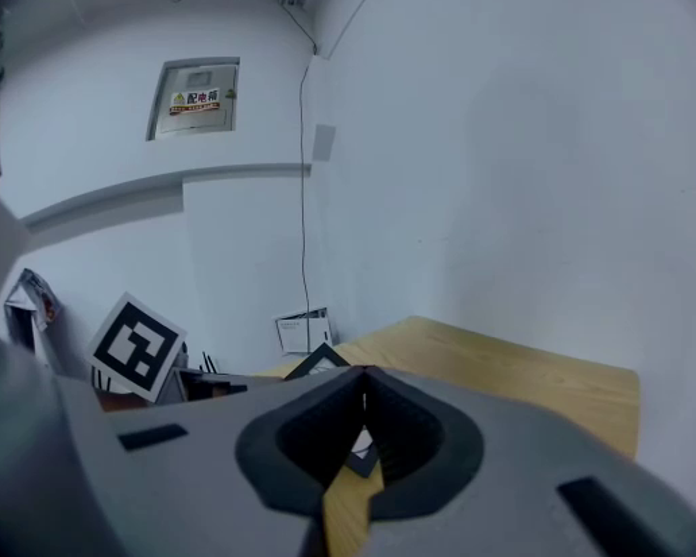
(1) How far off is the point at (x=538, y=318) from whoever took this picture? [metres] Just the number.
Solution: 0.307
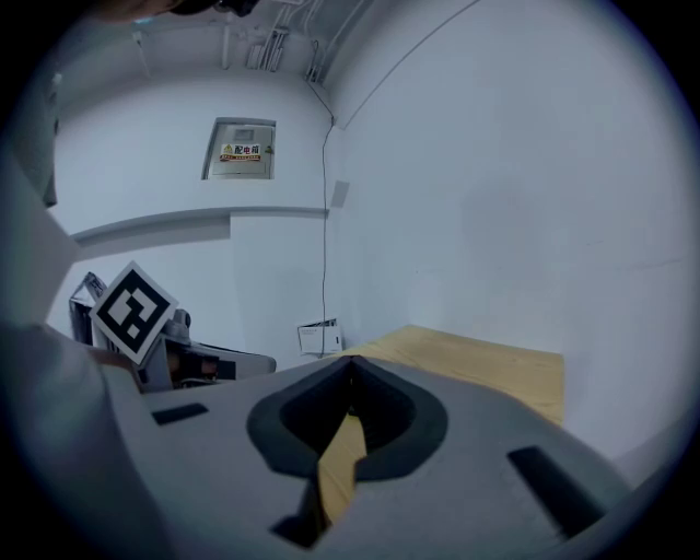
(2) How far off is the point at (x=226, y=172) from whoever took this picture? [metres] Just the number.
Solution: 0.801
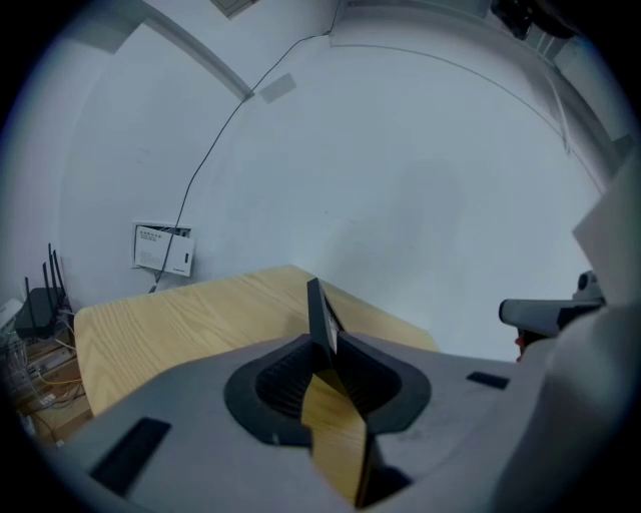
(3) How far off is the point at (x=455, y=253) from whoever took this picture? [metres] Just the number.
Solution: 0.422
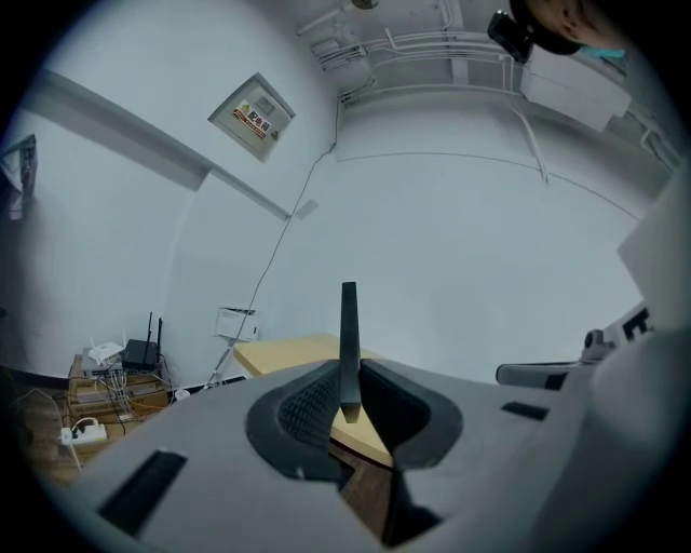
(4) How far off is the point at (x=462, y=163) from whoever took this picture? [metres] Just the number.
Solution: 0.803
